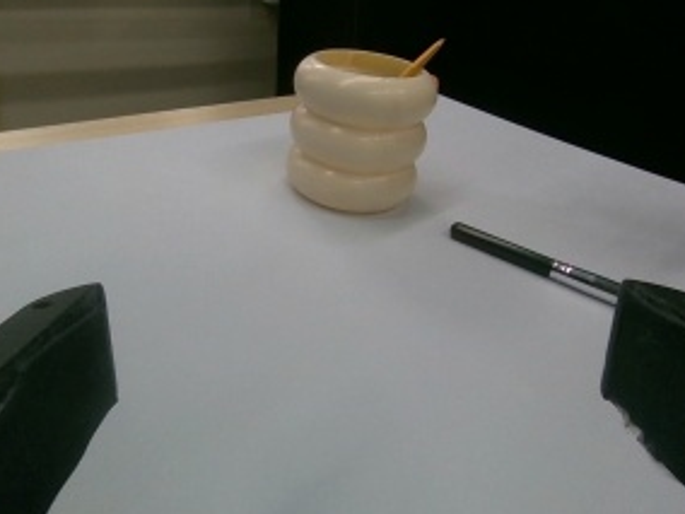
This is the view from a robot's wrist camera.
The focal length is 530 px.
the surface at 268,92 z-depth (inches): 76.2
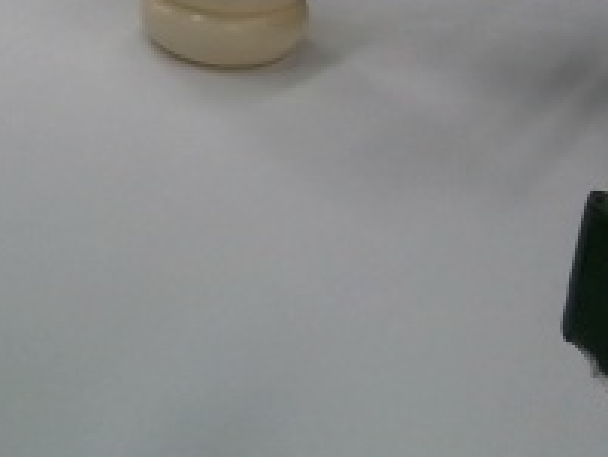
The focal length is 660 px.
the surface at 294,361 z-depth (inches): 8.7
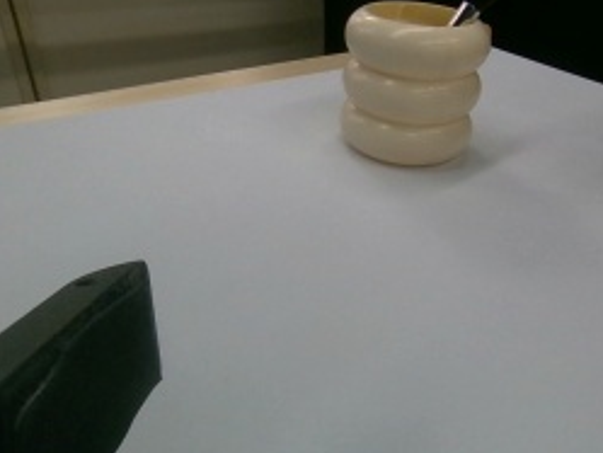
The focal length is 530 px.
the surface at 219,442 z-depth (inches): 7.7
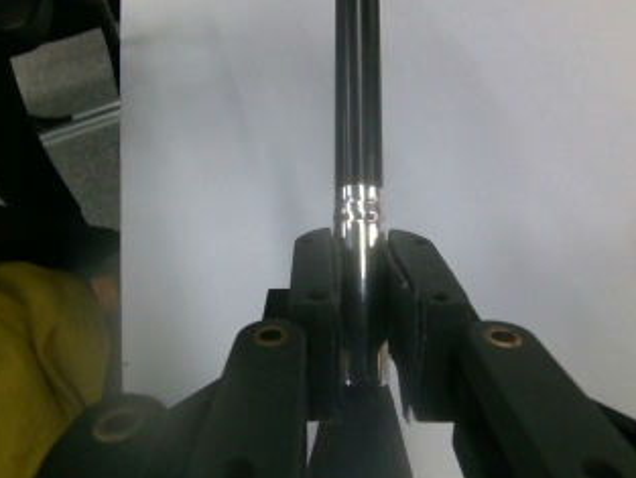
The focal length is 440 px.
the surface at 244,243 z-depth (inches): 9.7
